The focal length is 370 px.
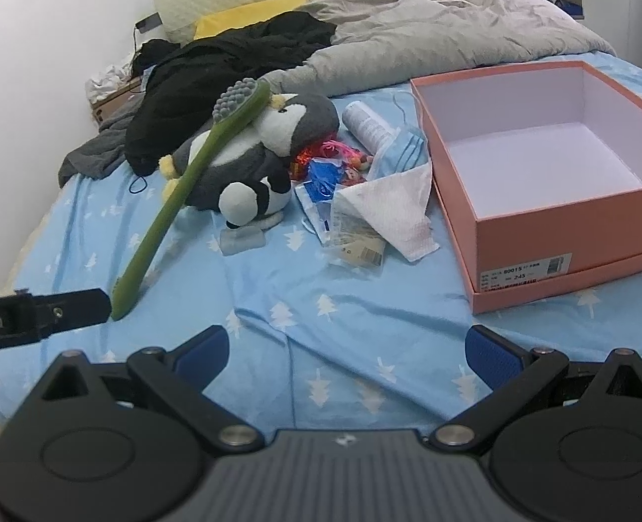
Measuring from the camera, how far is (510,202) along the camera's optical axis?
1.409 ft

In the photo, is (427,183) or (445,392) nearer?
(445,392)

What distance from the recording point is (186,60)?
755mm

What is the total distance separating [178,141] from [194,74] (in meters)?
0.159

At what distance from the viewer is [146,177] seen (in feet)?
2.588

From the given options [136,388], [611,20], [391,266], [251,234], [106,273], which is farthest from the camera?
[611,20]

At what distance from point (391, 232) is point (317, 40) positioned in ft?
2.447

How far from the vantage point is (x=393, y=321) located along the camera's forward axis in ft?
1.195

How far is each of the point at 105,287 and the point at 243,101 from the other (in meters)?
0.376

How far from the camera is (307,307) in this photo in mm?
408

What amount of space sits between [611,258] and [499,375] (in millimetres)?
291

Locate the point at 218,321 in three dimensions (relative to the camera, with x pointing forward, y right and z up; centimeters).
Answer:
(43.6, -12.5, -7.3)

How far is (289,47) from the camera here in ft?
2.635

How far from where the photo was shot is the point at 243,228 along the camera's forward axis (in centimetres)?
50.5

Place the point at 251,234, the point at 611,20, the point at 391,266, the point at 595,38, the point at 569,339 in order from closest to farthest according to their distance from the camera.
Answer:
the point at 569,339
the point at 391,266
the point at 251,234
the point at 595,38
the point at 611,20

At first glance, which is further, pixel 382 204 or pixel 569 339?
pixel 382 204

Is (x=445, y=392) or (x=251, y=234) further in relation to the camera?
(x=251, y=234)

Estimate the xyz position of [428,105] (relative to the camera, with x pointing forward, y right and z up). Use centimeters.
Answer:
(51.4, 16.3, 23.8)

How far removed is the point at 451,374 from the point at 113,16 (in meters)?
2.486

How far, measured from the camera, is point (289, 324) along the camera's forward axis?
0.390 m

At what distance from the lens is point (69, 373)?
0.074 metres

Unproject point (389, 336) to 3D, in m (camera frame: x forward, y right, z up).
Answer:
(0.356, 0.067, -0.075)

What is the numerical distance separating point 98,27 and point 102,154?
4.555 ft
